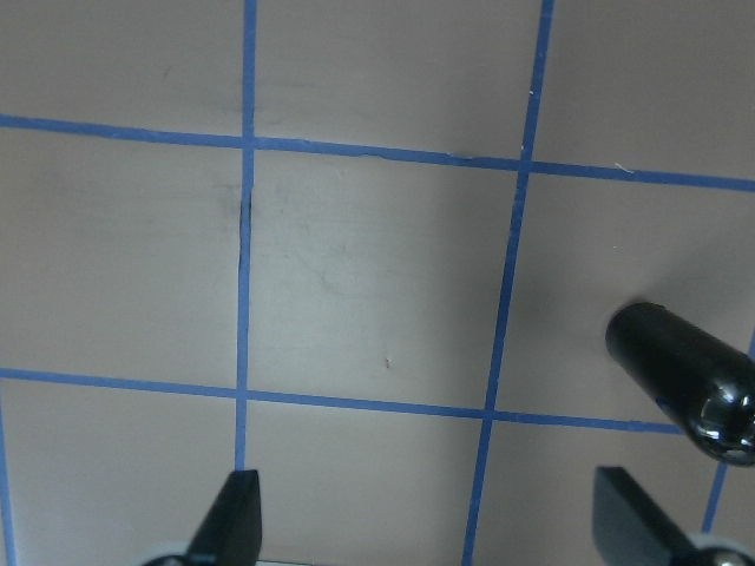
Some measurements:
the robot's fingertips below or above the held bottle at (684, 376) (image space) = below
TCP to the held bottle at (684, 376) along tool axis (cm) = 21.7
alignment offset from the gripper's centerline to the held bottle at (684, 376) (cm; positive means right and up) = [19.9, -3.0]
